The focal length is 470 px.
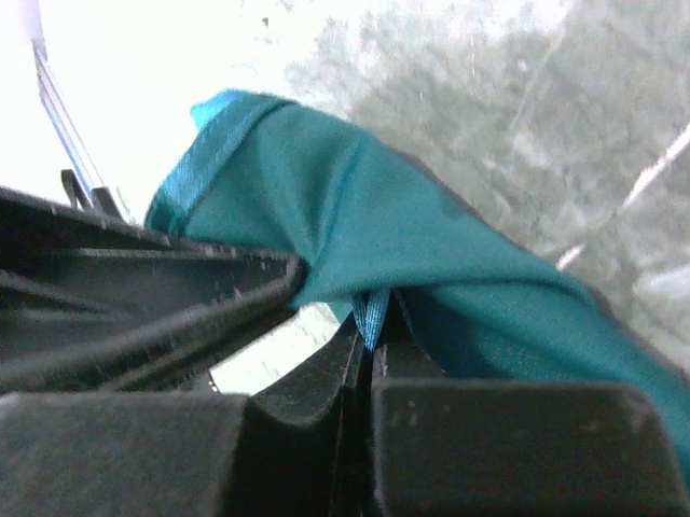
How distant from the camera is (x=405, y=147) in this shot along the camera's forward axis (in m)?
0.133

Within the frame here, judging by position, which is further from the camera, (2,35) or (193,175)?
(2,35)

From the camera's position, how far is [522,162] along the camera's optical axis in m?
0.104

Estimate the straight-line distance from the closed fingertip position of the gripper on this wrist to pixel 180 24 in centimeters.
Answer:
17.7

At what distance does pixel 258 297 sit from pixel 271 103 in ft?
0.200

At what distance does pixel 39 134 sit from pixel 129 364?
0.619 m

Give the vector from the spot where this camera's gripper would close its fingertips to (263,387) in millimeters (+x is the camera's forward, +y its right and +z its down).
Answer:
(124, -57, 55)

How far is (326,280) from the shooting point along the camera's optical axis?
11.2 centimetres

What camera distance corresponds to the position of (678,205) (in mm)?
80

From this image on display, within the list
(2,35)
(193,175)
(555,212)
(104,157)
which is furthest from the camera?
(2,35)

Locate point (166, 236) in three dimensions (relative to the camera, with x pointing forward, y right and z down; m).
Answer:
(0.119, -0.043, -0.005)

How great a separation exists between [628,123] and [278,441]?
8.4 centimetres

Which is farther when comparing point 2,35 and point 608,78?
point 2,35

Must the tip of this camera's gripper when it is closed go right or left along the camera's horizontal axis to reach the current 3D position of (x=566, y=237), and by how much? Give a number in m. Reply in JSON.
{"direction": "right", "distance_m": 0.038}

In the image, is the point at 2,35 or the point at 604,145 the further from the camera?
the point at 2,35

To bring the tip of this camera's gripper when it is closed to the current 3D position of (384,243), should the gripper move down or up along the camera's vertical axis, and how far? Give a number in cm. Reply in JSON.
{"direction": "up", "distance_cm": 2.1}

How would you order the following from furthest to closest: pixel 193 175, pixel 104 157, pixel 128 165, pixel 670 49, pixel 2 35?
pixel 2 35 > pixel 104 157 > pixel 128 165 > pixel 193 175 > pixel 670 49

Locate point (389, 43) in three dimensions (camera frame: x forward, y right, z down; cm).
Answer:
(12.7, 1.2, -5.9)

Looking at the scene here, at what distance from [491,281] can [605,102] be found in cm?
4.3

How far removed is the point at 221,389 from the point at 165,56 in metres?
0.213

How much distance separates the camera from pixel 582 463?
1.13 inches

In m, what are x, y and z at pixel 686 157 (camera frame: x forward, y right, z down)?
(0.077, 0.061, -0.018)

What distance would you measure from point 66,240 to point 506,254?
4.10 inches

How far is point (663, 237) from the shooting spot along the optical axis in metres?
0.084

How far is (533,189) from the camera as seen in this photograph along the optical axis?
0.340ft

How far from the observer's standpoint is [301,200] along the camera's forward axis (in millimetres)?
121

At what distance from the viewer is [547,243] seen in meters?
0.104
